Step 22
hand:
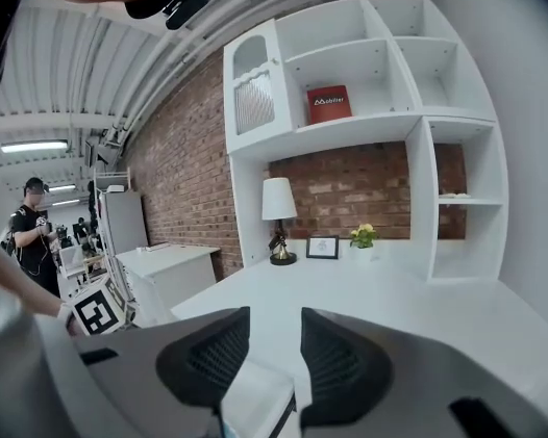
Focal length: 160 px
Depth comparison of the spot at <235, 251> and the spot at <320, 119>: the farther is the spot at <235, 251>.
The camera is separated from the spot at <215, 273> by 1.292 m.
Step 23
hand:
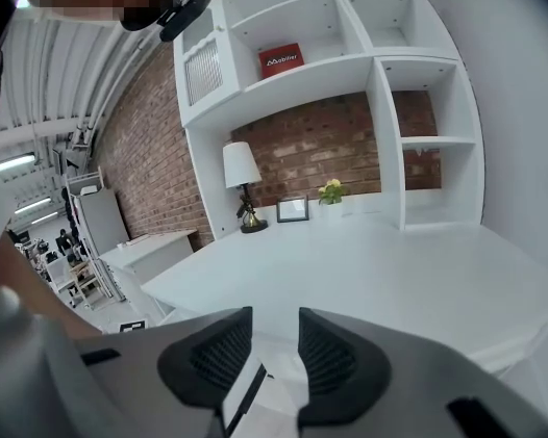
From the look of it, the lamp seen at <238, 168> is 0.614 m from the camera.
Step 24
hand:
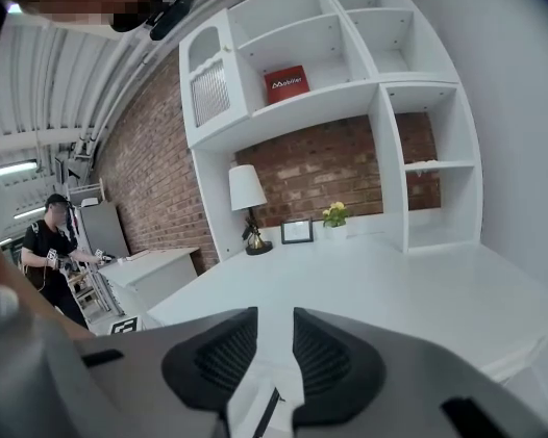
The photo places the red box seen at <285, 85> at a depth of 0.557 m.
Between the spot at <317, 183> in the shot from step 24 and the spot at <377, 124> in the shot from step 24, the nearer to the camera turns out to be the spot at <377, 124> in the shot from step 24.
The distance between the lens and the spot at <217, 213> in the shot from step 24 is 0.680 m.
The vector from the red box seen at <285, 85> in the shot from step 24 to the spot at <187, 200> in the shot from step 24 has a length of 0.979 m.
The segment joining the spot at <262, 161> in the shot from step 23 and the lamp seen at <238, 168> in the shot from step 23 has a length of 0.236 m.
